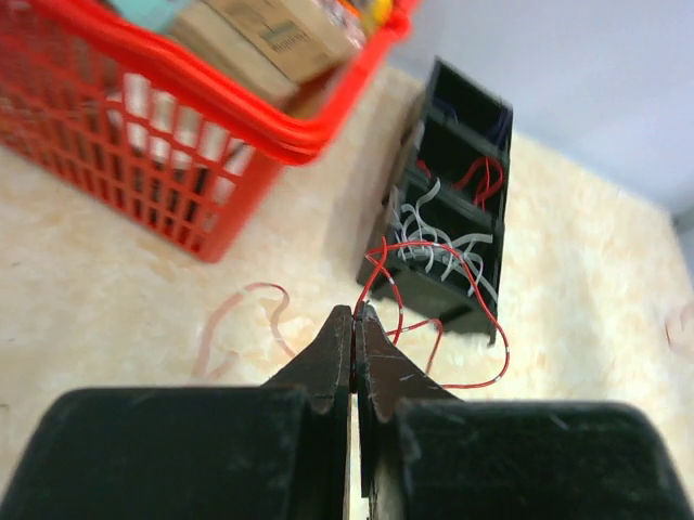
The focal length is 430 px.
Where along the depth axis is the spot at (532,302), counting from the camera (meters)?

approximately 0.583 m

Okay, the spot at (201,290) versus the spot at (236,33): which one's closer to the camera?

the spot at (236,33)

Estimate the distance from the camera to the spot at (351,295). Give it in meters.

approximately 0.461 m

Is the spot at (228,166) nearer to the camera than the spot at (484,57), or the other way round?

the spot at (228,166)

